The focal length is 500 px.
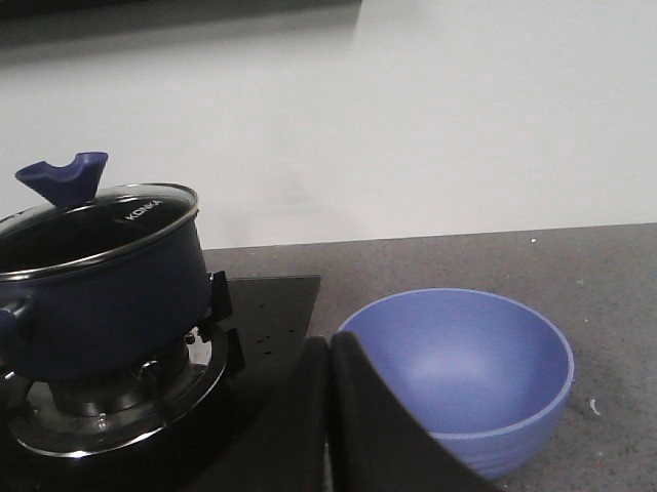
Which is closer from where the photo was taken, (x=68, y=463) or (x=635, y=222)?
(x=68, y=463)

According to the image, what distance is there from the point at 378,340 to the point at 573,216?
15.63 inches

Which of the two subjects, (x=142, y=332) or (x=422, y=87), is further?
(x=422, y=87)

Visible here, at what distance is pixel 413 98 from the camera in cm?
59.7

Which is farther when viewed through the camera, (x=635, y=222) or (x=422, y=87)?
(x=635, y=222)

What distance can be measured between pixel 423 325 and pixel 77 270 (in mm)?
248

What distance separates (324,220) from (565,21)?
0.36 meters

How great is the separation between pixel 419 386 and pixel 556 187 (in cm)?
37.4

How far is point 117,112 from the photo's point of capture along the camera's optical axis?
2.021 ft

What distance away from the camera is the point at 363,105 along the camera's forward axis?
602 mm

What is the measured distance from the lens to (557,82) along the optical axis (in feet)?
1.92

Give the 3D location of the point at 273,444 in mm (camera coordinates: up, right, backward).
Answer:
(-30, -8, -71)

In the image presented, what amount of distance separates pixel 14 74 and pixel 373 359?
54.8 cm

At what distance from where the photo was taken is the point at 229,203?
659 millimetres

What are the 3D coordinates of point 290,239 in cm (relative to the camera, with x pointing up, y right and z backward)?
(-0.5, -5.8, -67.8)

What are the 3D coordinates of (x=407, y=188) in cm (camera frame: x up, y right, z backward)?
(6.1, 9.5, -64.3)

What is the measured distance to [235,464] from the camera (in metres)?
0.07

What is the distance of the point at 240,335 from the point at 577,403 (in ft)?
0.96

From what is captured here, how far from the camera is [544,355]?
33.3cm

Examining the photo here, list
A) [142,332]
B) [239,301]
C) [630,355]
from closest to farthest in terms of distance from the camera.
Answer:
1. [142,332]
2. [630,355]
3. [239,301]

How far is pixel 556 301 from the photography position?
0.49 metres

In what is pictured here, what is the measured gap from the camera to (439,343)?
15.59 inches

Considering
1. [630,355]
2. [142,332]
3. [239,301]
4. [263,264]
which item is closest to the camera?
[142,332]
